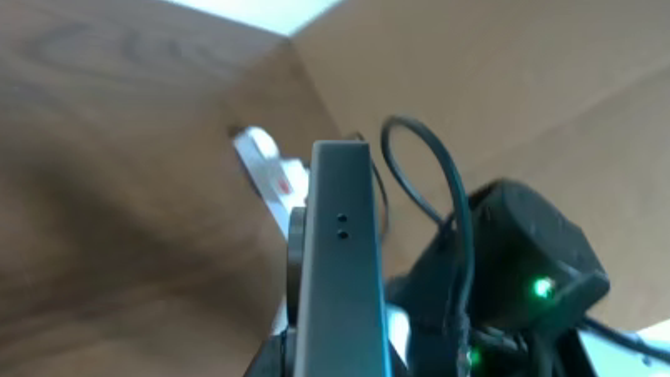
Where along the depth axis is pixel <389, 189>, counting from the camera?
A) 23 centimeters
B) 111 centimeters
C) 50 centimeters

B

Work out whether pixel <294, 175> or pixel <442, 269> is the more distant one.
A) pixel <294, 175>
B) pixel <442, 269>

A

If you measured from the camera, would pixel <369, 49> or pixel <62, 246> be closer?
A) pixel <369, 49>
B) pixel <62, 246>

B

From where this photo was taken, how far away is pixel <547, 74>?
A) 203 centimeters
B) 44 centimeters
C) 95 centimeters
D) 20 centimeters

C

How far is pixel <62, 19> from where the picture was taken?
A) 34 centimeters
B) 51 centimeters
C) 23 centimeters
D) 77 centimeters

B

